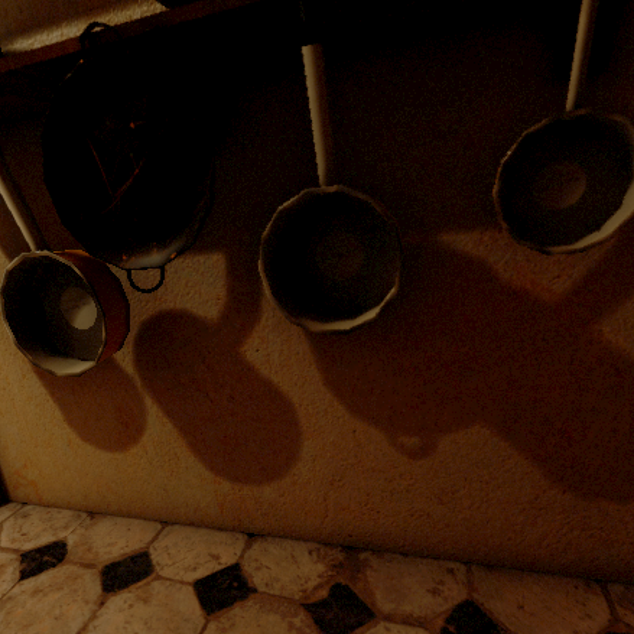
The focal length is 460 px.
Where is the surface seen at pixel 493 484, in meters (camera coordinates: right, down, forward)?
(0.39, 0.38, 1.05)

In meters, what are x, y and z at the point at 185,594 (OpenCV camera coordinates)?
(-0.32, 0.68, 1.04)

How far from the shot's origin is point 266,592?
3.40 ft

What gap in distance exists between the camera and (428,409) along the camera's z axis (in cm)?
105

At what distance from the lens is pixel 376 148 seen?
0.94m

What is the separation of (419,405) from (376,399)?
10 cm

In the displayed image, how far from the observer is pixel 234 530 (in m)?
1.26

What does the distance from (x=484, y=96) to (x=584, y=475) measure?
78 cm

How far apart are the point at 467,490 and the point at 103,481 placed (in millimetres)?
1048

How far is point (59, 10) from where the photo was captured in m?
1.02

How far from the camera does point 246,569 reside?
1.11 m

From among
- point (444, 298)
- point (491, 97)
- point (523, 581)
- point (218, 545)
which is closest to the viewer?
point (491, 97)

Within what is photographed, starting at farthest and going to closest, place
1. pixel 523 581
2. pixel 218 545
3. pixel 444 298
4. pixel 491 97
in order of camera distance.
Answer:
1. pixel 218 545
2. pixel 523 581
3. pixel 444 298
4. pixel 491 97

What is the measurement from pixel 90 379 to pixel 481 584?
113 centimetres

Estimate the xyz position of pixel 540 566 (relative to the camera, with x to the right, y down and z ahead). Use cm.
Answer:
(52, 58, 107)

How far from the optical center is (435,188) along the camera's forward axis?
3.08 ft

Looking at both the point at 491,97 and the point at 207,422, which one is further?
the point at 207,422

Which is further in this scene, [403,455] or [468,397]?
[403,455]

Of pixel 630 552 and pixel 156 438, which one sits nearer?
pixel 630 552

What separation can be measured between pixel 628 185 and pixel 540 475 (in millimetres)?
618

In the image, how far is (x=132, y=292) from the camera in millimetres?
1146

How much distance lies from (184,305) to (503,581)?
3.25 ft

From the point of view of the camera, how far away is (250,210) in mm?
1028
